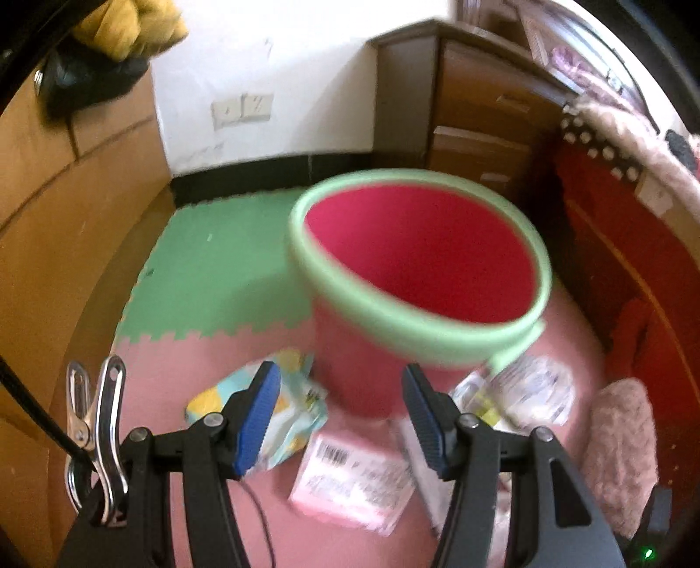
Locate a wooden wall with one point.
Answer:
(57, 227)

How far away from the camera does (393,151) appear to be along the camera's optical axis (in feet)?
1.978

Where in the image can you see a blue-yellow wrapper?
(280,406)

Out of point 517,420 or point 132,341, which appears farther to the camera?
point 132,341

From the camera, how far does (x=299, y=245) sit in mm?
173

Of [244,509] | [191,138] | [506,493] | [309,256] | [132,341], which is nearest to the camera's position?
[309,256]

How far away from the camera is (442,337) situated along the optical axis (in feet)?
0.463

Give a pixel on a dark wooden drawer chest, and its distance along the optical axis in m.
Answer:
(473,114), 0.387 m

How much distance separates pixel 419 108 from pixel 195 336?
61.5 centimetres

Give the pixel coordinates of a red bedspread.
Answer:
(634, 244)

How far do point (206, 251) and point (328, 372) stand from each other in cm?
48.4

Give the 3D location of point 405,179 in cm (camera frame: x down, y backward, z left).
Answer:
(-14.7, -30.0, -8.3)

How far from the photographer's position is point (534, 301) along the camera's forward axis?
17.2 cm

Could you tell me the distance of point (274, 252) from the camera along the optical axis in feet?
1.950

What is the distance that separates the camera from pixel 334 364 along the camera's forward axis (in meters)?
0.263

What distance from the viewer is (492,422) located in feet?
0.856

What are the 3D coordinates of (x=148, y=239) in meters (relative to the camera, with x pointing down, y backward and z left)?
(-0.167, -0.603, 0.530)

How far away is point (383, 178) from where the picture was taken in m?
0.299

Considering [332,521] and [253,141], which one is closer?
[332,521]

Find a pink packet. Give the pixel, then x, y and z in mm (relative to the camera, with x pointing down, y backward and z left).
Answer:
[350, 485], at (210, -248, -14)

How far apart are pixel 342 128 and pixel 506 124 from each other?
49.2cm

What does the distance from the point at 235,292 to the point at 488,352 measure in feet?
1.543
